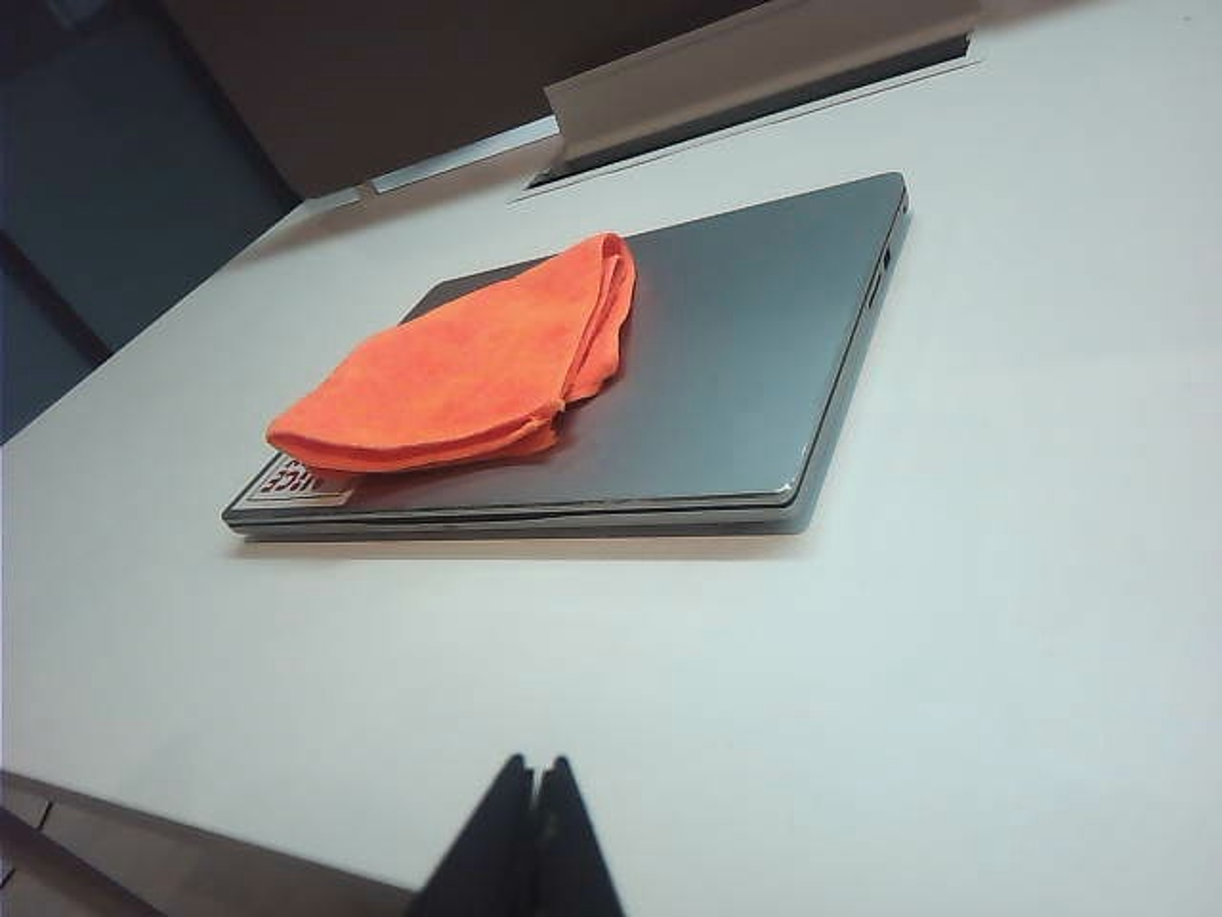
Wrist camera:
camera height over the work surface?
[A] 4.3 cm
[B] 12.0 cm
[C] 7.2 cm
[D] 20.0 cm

D

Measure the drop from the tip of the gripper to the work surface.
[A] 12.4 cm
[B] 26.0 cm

A

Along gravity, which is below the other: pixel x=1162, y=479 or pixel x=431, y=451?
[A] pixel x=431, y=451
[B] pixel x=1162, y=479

B

